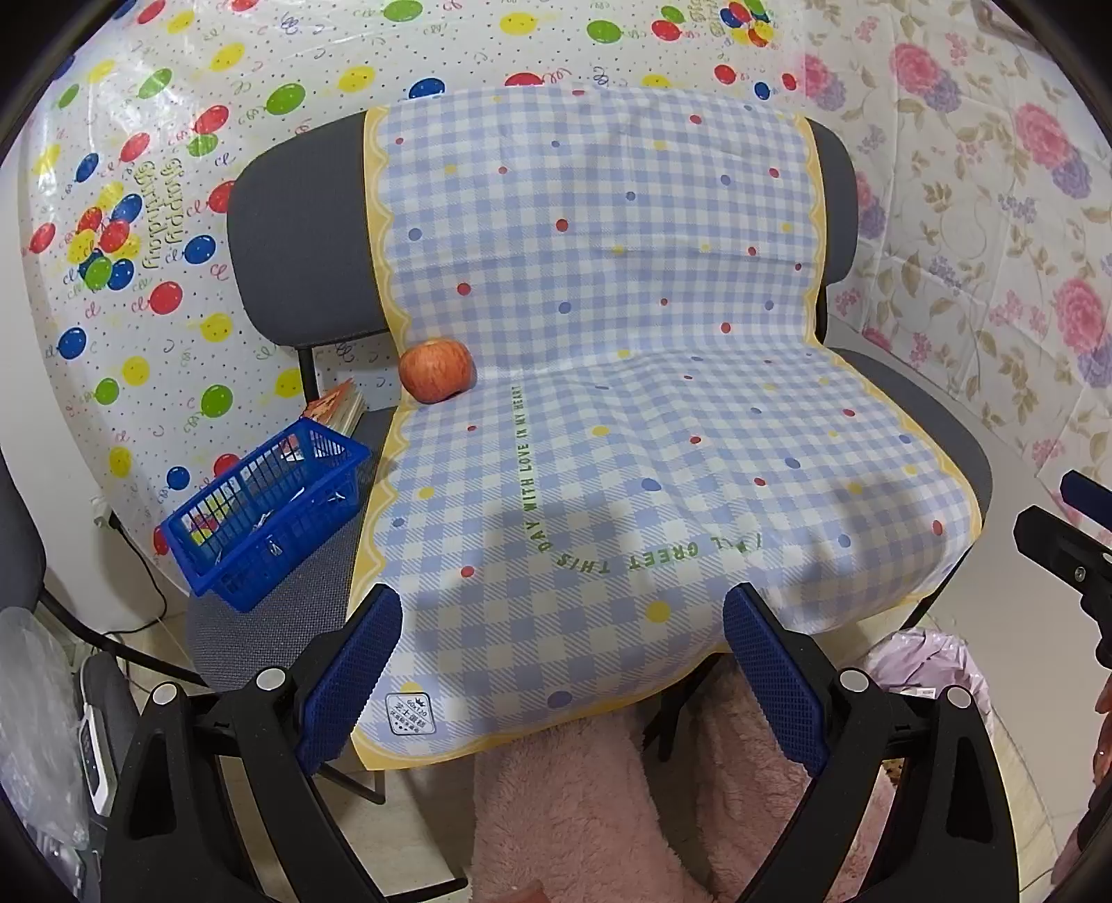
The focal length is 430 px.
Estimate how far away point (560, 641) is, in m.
0.236
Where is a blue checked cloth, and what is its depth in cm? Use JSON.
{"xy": [625, 347], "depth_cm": 51.4}
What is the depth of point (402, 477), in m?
0.362
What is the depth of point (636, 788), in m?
0.271
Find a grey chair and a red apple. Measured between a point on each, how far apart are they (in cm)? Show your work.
Grey chair: at (924, 417), depth ≈ 37.1 cm
Red apple: at (436, 369), depth ≈ 42.6 cm
Gap in the image plane ≈ 56.6 cm
Depth gap = 42.6 − 37.1 = 5.5 cm
Straight-line distance = √(gap in the image plane² + depth gap²) = √(56.6² + 5.5²) = 56.9 cm
